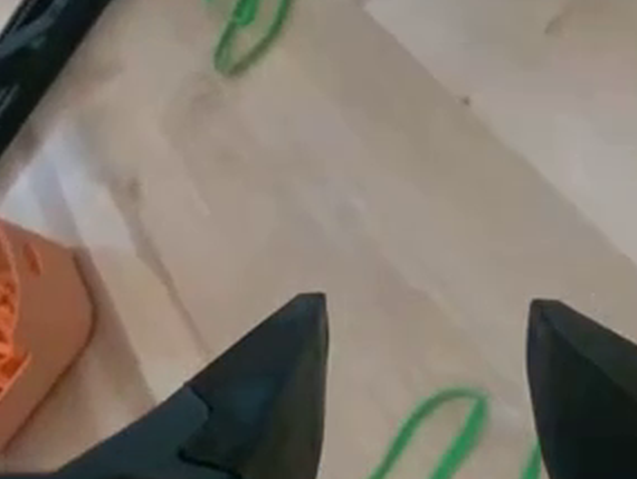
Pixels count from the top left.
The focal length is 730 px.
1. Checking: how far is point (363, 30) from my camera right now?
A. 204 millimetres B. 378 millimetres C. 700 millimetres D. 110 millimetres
B
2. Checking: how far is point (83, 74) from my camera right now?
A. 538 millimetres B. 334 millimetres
A
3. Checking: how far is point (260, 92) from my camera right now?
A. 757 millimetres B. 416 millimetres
B
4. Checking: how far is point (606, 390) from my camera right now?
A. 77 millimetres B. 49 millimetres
A
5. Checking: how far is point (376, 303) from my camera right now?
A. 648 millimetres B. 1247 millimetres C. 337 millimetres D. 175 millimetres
C
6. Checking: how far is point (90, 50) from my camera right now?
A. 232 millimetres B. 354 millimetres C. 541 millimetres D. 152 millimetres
C
